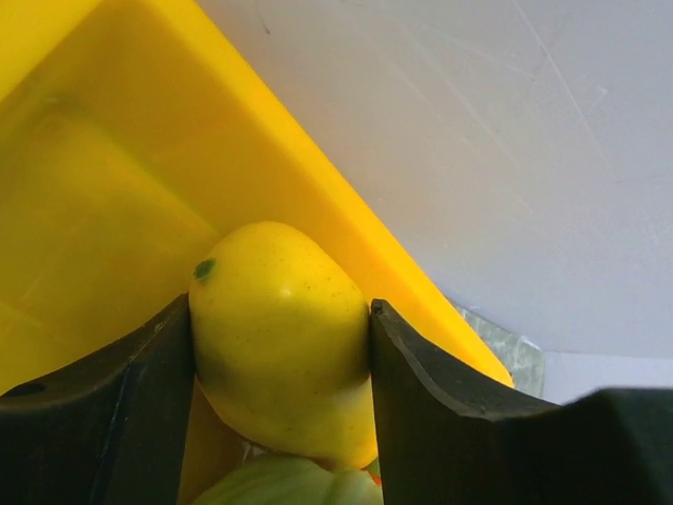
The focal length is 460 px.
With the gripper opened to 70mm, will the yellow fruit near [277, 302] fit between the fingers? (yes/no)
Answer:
yes
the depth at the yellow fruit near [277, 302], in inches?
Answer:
approx. 4.7in
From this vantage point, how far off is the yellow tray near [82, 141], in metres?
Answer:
approx. 0.140m
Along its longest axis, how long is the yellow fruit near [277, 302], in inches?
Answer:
approx. 2.7in
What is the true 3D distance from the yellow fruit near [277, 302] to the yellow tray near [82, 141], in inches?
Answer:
approx. 3.1in
